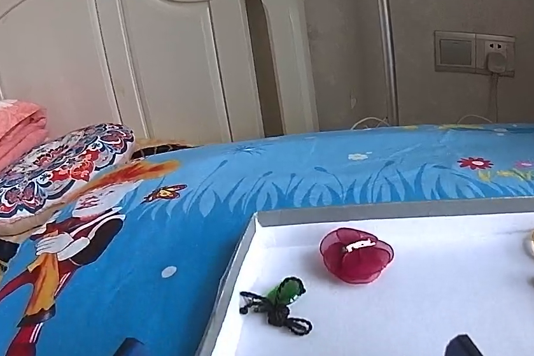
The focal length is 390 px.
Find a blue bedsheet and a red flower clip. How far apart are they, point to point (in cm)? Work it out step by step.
Blue bedsheet: at (165, 238), depth ≈ 33.1 cm
Red flower clip: at (356, 255), depth ≈ 24.4 cm
Difference across the image ≈ 15.2 cm
Depth difference = 33.1 - 24.4 = 8.7 cm
Total distance = sqrt(difference across the image^2 + depth difference^2) = sqrt(15.2^2 + 8.7^2) = 17.5 cm
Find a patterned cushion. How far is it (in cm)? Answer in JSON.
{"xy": [49, 174], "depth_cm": 59.7}
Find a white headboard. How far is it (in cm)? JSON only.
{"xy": [91, 28], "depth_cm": 81.6}
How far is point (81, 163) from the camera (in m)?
0.62
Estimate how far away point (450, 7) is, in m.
0.66
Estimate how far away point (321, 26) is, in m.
0.75
